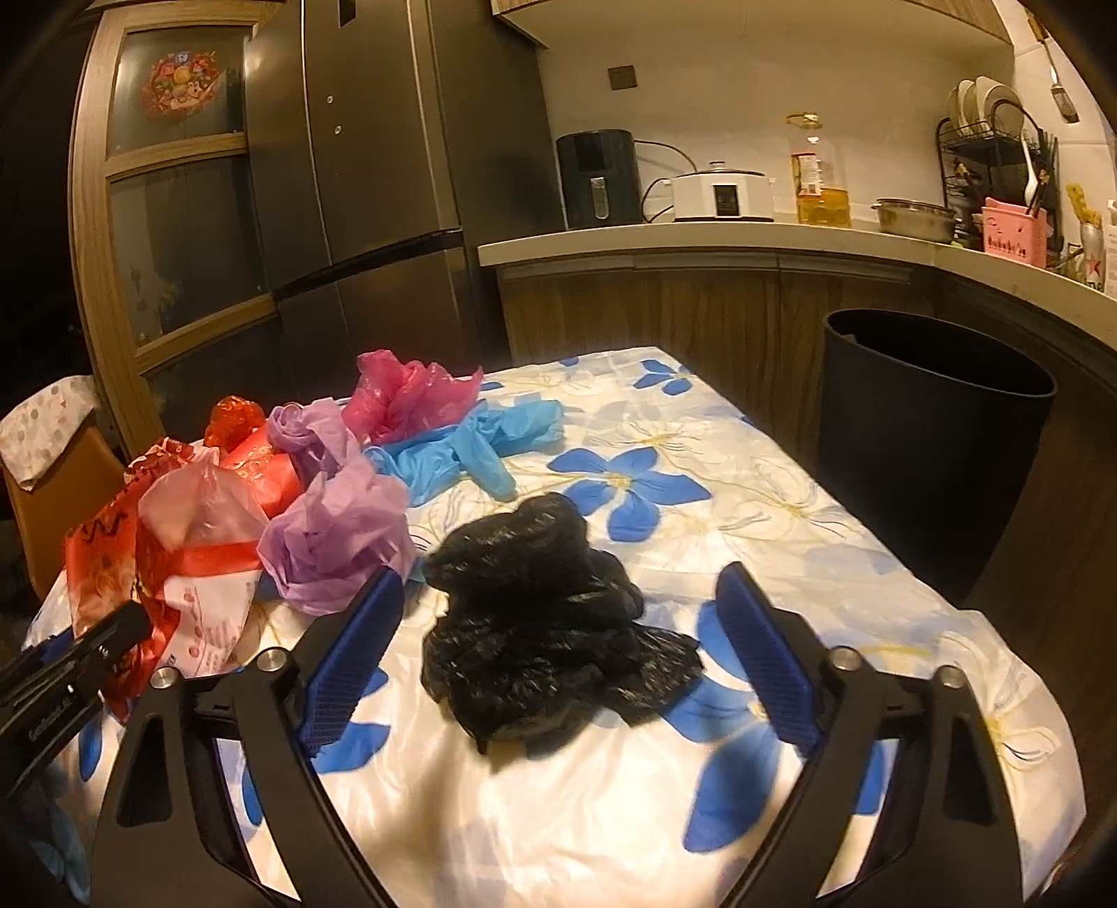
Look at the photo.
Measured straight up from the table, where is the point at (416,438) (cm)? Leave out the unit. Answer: 2.4
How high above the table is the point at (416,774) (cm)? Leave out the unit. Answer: 0.0
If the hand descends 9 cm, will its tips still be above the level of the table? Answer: no
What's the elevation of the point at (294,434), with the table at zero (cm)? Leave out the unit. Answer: 6.0
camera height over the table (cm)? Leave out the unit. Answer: 15.2
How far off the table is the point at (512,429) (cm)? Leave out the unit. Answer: 2.2
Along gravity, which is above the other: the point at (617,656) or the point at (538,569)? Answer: point at (538,569)
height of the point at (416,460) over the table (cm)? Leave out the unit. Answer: 1.9
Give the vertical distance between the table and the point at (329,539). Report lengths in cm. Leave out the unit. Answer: 4.6
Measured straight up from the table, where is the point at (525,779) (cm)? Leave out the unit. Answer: 0.0
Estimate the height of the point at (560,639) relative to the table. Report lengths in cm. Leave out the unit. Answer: 3.7
